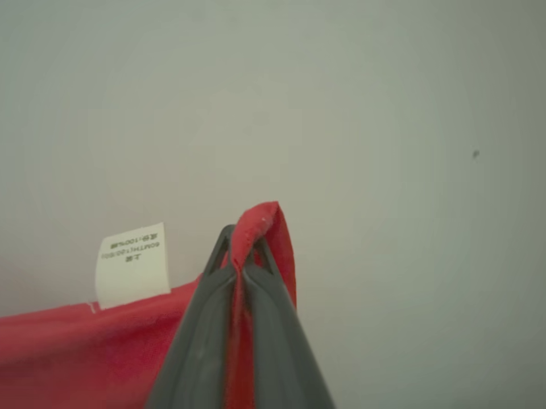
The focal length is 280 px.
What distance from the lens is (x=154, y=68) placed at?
0.202 meters

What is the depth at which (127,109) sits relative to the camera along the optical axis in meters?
0.204

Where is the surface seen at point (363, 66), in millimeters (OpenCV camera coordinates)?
(91, -140, 301)

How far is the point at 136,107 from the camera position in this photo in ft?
0.672

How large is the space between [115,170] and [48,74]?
8.3 cm

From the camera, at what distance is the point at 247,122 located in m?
0.218

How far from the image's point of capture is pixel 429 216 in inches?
13.45

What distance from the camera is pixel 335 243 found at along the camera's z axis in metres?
0.322

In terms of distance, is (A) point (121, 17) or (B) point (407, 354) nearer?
(A) point (121, 17)

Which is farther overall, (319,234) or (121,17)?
(319,234)

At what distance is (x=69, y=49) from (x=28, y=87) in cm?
4.3

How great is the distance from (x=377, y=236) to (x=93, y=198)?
0.296 m

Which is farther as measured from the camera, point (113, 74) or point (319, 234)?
point (319, 234)

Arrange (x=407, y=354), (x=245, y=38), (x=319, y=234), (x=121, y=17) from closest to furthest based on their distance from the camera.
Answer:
(x=121, y=17), (x=245, y=38), (x=319, y=234), (x=407, y=354)

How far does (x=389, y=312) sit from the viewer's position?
1.180 ft

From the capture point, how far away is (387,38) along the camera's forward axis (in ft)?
0.996

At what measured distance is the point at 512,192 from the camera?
1.144 ft

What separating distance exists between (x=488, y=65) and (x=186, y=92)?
31.6 centimetres

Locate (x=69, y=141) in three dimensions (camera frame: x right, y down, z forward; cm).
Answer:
(-15.6, -4.9, 20.4)

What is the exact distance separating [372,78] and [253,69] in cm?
13.7

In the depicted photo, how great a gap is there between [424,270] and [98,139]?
379mm

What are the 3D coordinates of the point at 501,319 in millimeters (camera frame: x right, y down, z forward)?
(331, 167, 404)

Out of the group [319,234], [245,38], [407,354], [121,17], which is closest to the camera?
[121,17]
